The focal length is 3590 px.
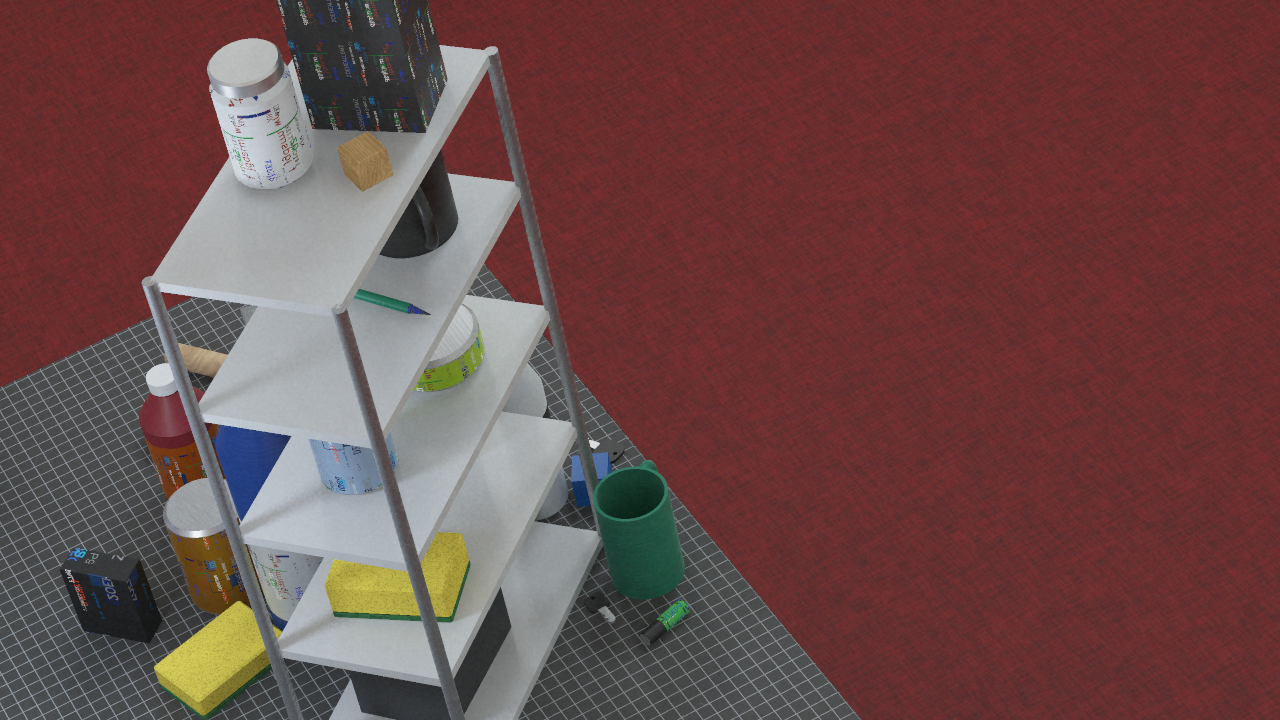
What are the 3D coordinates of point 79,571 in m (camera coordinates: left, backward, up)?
(0.500, -3.206, -0.189)

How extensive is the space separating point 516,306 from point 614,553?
25.2 cm

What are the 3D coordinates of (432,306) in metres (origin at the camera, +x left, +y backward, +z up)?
(0.166, -2.865, 0.043)

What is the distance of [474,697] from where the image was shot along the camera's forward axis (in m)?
3.125

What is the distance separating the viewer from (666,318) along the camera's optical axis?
444.6 centimetres

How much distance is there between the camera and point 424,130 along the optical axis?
9.180ft

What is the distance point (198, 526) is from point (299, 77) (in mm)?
556

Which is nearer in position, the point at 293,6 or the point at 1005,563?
the point at 293,6

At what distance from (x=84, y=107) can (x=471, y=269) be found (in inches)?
85.06

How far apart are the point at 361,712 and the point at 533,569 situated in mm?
211

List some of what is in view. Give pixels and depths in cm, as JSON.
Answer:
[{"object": "cube", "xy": [365, 161], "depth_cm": 274.6}, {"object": "key", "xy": [608, 447], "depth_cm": 333.2}]

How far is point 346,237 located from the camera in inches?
107.28

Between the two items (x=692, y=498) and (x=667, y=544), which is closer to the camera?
(x=667, y=544)

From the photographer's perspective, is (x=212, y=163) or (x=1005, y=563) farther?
(x=212, y=163)

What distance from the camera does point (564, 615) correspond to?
10.437ft

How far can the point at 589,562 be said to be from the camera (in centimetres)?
322.1

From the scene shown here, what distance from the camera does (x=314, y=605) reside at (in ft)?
9.969

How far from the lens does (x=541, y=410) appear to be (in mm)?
3209
